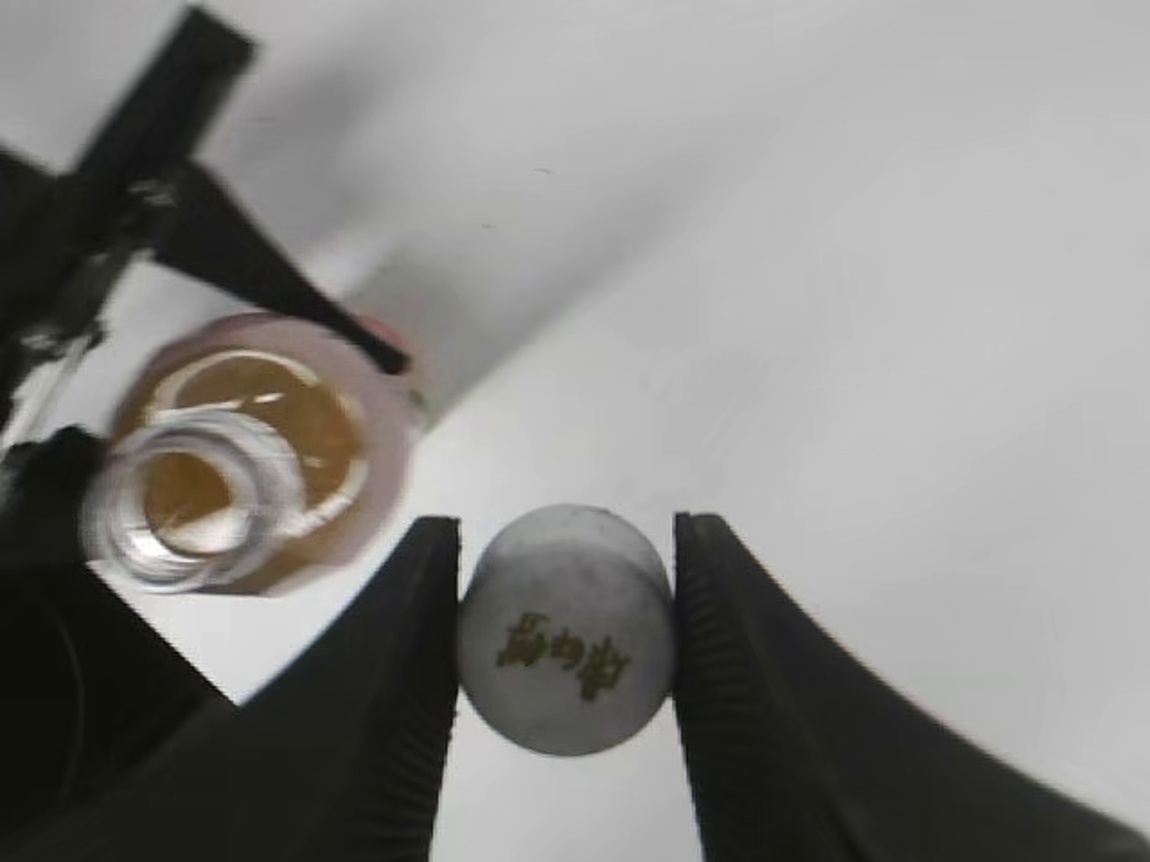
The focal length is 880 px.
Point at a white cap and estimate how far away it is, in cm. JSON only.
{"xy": [566, 631], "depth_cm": 10.6}
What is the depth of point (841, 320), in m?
0.370
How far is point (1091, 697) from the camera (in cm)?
40.0
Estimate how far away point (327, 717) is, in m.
0.074
